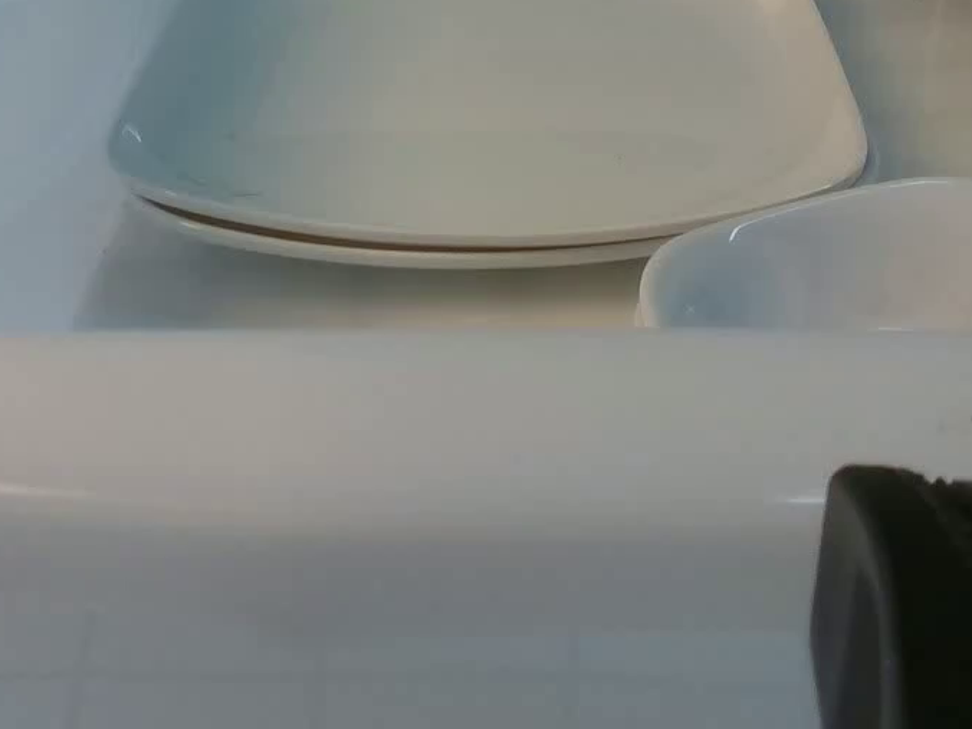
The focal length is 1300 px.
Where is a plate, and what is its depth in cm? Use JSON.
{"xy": [445, 84], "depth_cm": 47.1}
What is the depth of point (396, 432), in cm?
12.8
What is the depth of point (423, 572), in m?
0.123
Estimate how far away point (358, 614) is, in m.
0.127
